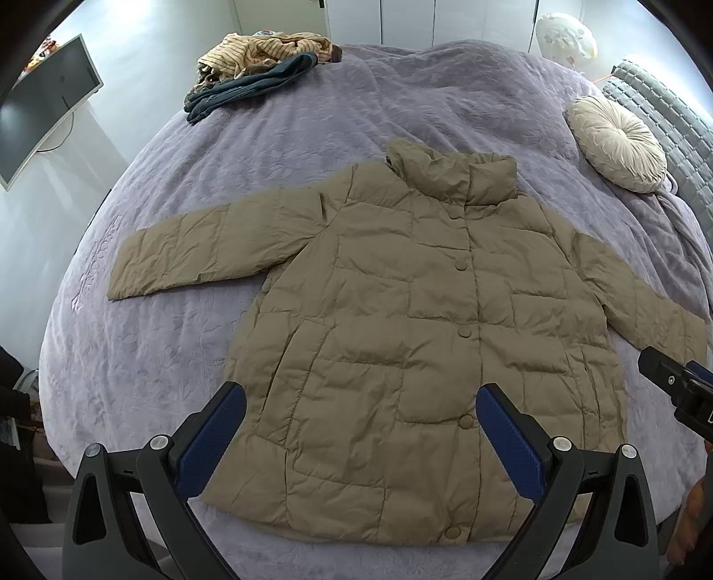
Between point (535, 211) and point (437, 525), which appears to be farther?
point (535, 211)

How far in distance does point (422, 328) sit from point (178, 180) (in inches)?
24.29

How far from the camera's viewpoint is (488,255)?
34.1 centimetres

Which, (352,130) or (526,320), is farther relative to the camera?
(352,130)

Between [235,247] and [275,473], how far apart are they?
30.5cm

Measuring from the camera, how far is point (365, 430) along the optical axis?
0.250m

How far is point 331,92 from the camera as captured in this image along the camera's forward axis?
61.1 centimetres

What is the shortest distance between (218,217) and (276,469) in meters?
0.399

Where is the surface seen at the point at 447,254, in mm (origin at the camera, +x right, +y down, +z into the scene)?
(116, -66, 344)

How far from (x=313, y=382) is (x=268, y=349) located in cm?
6.5

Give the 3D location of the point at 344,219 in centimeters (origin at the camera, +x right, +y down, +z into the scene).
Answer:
(-1.9, -11.8, 37.1)

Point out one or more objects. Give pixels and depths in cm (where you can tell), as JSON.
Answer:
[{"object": "round cream cushion", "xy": [620, 143]}, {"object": "lilac bed cover", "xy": [312, 125], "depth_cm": 54.9}, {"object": "monitor", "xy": [40, 103]}, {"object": "tan quilted puffer jacket", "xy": [401, 312], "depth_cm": 31.4}]

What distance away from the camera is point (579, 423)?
0.231 metres

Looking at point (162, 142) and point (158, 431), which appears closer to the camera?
point (158, 431)

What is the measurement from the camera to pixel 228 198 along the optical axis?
1.484 ft

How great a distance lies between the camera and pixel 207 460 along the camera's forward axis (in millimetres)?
73

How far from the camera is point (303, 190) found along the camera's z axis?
390mm

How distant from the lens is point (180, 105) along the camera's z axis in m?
1.080
